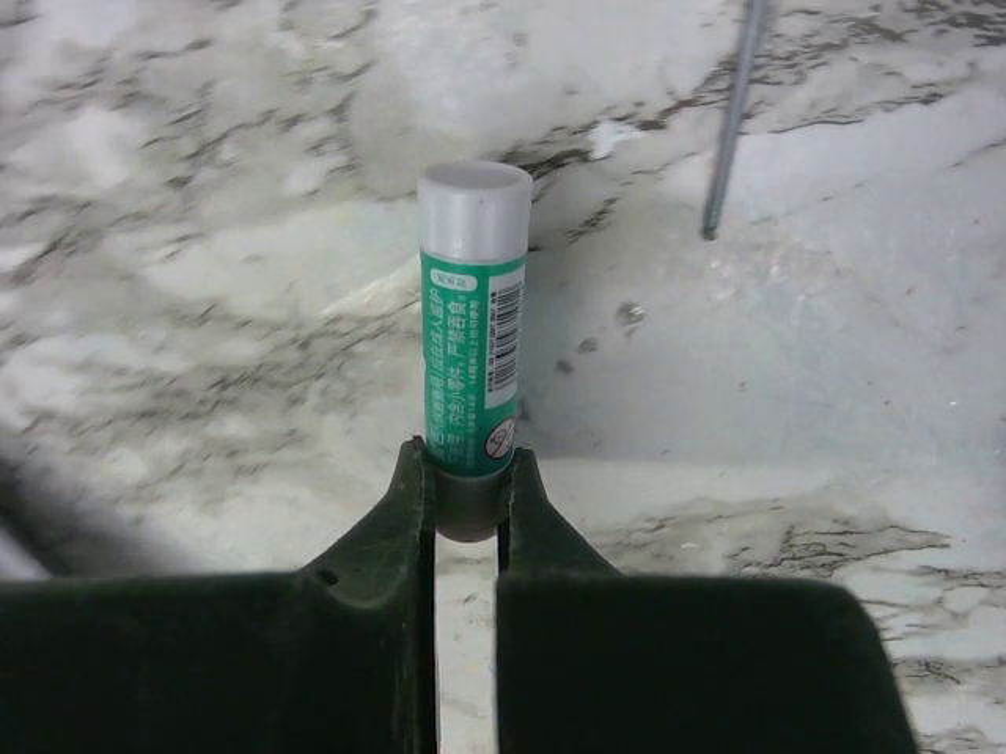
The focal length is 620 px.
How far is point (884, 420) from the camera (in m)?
0.14
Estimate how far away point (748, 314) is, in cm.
13.3
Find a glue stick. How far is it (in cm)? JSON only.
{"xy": [473, 203], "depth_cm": 9.7}
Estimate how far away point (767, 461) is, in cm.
15.0
